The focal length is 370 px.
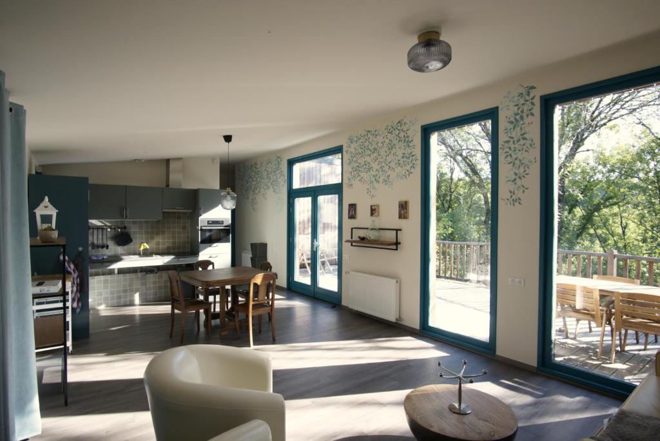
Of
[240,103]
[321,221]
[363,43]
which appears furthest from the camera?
[321,221]

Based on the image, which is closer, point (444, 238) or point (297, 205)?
point (444, 238)

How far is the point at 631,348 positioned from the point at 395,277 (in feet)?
8.31

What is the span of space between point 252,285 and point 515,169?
10.1 feet

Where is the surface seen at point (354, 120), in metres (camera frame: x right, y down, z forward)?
(0.35, -1.41, 5.16)

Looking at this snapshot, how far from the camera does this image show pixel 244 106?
4.06 m

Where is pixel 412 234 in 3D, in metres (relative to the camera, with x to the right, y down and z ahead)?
(1.06, 0.18, 4.72)

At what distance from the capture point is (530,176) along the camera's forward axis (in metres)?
3.51

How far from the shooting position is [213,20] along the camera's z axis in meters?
2.12

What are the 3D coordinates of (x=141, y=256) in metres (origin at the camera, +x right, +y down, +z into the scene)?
(-3.40, 0.66, 6.62)

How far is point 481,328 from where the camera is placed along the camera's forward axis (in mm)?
4055

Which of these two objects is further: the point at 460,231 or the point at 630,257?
the point at 460,231

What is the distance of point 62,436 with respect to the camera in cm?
246

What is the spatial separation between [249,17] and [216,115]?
7.86 feet

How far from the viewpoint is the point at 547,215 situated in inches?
135

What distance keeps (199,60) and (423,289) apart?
3.50 meters

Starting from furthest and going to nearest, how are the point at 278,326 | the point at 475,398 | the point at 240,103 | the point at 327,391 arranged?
the point at 278,326 → the point at 240,103 → the point at 327,391 → the point at 475,398

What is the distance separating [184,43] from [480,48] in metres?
2.15

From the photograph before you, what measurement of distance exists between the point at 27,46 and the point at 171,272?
2835mm

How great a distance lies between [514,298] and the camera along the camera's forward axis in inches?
143

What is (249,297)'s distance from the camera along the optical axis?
4301mm

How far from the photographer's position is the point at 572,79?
3240mm

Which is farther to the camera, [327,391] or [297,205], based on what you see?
[297,205]
